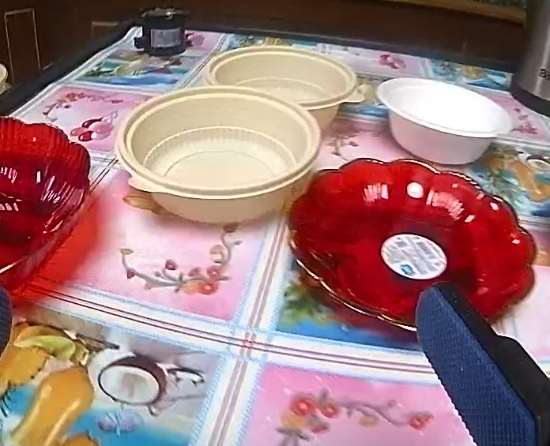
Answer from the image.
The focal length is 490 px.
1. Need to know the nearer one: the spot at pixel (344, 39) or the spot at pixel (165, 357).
spot at pixel (165, 357)
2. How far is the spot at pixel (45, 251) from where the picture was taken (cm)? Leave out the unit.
25.8
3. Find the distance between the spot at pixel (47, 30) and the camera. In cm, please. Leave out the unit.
137.1
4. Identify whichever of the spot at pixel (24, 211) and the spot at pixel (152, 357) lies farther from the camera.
spot at pixel (24, 211)
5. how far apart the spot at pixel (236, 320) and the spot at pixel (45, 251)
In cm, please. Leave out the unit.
11.8
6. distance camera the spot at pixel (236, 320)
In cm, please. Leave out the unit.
28.4
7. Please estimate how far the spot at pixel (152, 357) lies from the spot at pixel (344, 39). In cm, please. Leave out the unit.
61.6
